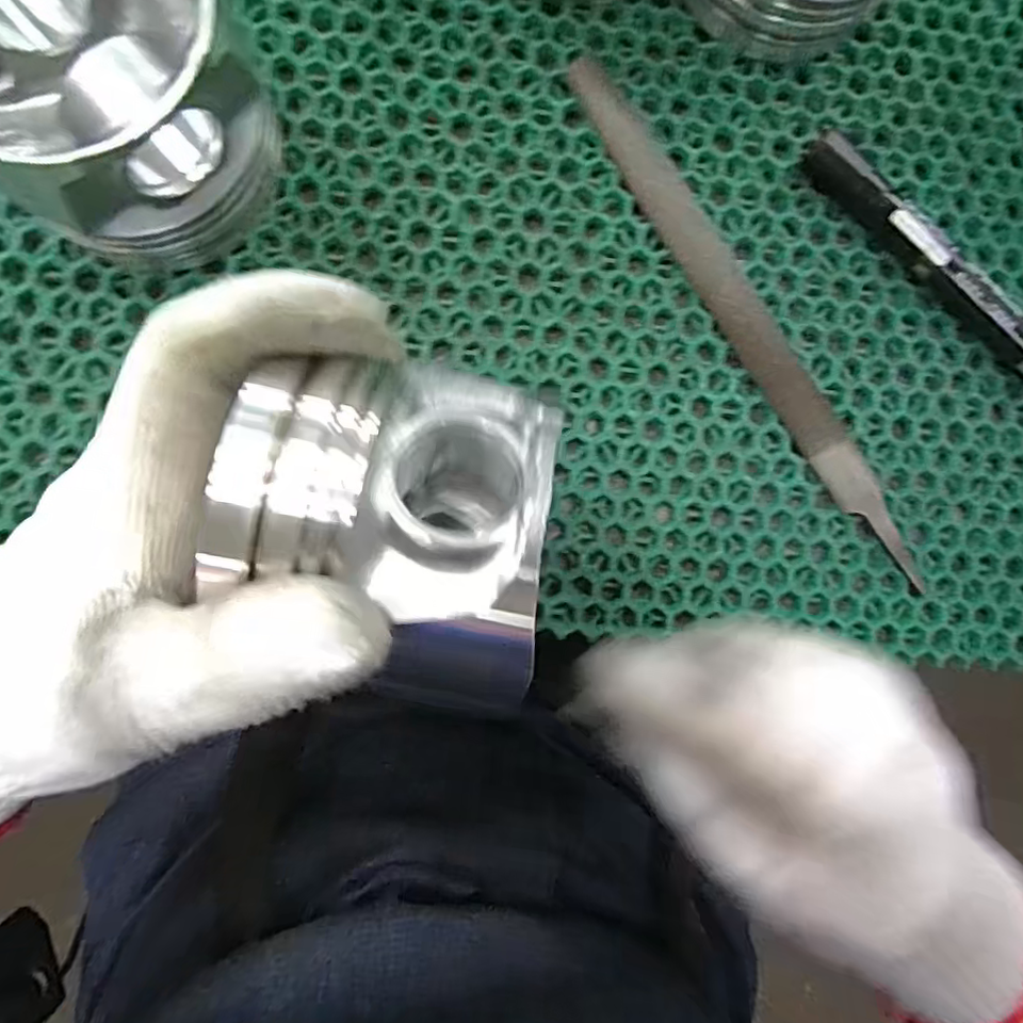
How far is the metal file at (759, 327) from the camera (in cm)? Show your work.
Edge pixels: (577, 60), (922, 591)
True size: about 24.4 cm
Size in the image = sqrt((922 - 577)^2 + (591 - 60)^2) = 633 px
Focal length: about 620 px
Distance = focal length * true size / size in the image = 620 * 24.4 / 633 = 23.9 cm
